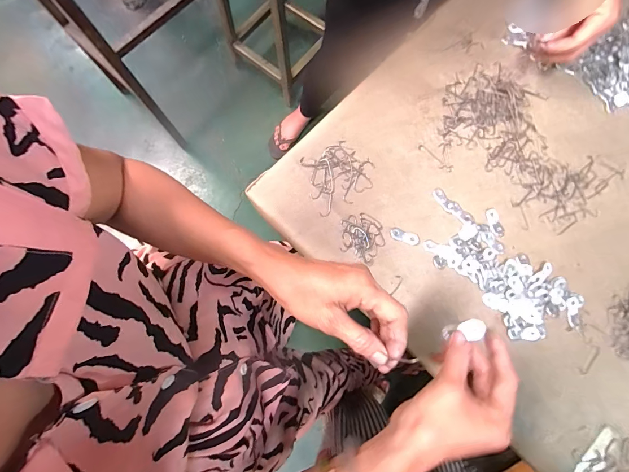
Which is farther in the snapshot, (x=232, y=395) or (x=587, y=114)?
(x=587, y=114)

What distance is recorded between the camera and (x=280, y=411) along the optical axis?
495mm

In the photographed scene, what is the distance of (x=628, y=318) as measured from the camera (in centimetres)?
41.9

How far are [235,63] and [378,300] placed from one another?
1.405m

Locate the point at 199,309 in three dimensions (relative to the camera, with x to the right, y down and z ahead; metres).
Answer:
(-0.132, 0.083, 0.374)

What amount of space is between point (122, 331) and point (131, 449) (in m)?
0.093

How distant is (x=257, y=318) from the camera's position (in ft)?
1.601

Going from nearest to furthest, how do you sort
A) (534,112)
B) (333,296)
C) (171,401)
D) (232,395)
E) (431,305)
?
(333,296), (171,401), (232,395), (431,305), (534,112)

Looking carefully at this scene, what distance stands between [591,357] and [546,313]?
74 millimetres

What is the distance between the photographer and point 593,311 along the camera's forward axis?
16.64 inches

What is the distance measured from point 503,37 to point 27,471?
701 millimetres

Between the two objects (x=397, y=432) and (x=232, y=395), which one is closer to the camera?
(x=397, y=432)

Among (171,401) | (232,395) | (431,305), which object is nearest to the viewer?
(171,401)

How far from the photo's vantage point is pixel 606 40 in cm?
50.9

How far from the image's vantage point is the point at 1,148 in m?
0.184

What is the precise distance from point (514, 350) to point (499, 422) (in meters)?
0.195

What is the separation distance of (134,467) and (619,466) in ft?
1.719

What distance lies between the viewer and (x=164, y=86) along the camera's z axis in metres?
1.384

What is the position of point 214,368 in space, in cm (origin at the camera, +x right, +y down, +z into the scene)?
(-10.9, 14.4, 35.5)

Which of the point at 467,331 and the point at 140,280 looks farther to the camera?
the point at 467,331

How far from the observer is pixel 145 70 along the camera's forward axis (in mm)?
1376

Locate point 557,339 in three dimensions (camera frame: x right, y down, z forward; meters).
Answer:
(0.308, 0.132, 0.416)

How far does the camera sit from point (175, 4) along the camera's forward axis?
1.060 m
